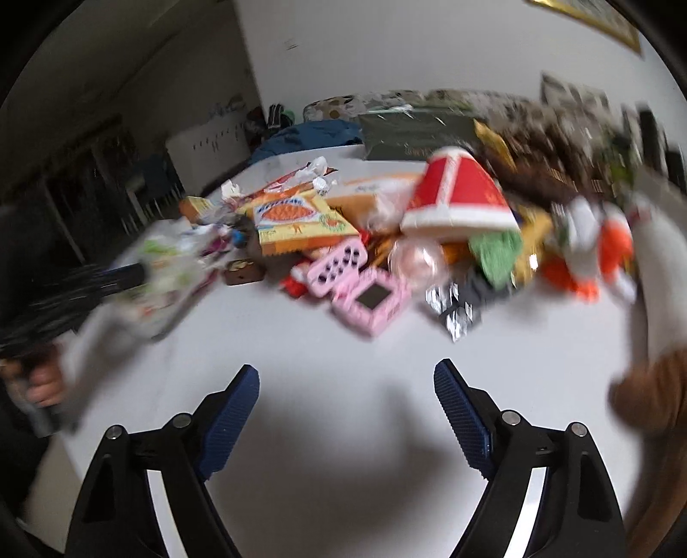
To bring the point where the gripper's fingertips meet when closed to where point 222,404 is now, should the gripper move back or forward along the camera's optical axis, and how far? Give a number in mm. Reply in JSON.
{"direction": "back", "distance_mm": 49}

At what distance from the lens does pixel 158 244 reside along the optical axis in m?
0.178

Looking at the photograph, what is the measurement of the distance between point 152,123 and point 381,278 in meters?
5.085

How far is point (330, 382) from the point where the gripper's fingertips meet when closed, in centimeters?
4.4

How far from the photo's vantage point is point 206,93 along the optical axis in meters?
2.375

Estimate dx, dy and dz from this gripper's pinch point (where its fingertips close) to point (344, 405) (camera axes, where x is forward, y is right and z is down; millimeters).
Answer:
(25, -3, 30)

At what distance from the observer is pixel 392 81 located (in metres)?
1.152

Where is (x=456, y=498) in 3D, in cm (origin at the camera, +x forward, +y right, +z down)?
(10.1, 5.8, 10.6)

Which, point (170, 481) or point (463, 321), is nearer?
point (170, 481)

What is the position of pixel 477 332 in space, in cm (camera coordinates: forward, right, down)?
(17.1, 9.3, 2.5)

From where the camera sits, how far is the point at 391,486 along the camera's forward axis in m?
0.114

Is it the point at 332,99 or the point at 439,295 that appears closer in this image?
the point at 439,295

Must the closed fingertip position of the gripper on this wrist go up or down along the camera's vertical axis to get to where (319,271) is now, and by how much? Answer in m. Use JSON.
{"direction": "up", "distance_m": 0.056}

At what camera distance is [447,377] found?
10.0cm

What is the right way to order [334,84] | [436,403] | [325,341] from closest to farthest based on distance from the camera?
[436,403] < [325,341] < [334,84]

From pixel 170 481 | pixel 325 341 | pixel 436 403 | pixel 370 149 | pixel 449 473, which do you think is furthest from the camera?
pixel 370 149

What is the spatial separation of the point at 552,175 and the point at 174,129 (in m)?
4.617

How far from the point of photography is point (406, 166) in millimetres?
409

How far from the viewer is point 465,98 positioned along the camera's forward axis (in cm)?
100.5

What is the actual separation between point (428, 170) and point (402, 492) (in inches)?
9.37

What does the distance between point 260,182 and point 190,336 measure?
1.293ft

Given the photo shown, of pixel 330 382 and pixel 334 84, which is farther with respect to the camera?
pixel 334 84

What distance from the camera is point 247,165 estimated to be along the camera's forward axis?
1.143m

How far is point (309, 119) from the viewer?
1362mm

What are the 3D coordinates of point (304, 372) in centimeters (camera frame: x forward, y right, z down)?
(17.6, -2.9, 5.1)

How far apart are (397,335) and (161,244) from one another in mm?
207
